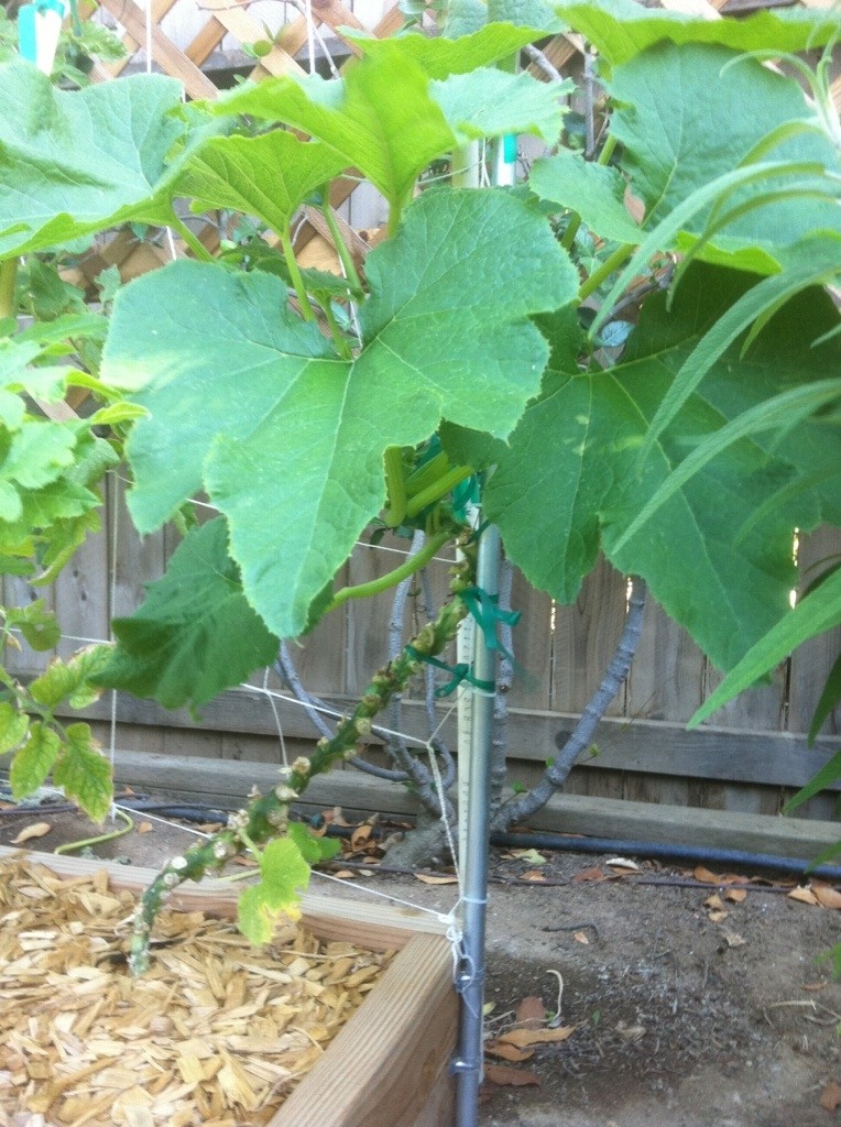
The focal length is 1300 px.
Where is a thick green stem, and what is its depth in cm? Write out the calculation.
Position in the image: (305, 769)
Edge pixels: (129, 966), (473, 547)
Size in pixels = √((473 − 129)² + (966 − 547)²) = 542 px
True size ≈ 47.9 cm
Depth = focal length × true size ÷ size in pixels = 1300 × 47.9 ÷ 542 = 114.9 cm
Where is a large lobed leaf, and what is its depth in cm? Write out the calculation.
Position in the image: (319, 401)
Edge pixels: (130, 502), (559, 251)
Size in pixels = √((559 − 130)² + (502 − 251)²) = 497 px
True size ≈ 32.6 cm
Depth = focal length × true size ÷ size in pixels = 1300 × 32.6 ÷ 497 = 85.3 cm
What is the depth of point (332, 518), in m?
0.793
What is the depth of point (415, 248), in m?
0.905
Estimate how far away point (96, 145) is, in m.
1.022
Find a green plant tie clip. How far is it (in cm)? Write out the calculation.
Position in the image: (454, 671)
Edge pixels: (406, 650), (492, 692)
Size in pixels = √((492 − 406)² + (692 − 650)²) = 96 px
True size ≈ 8.2 cm
Depth = focal length × true size ÷ size in pixels = 1300 × 8.2 ÷ 96 = 111.0 cm
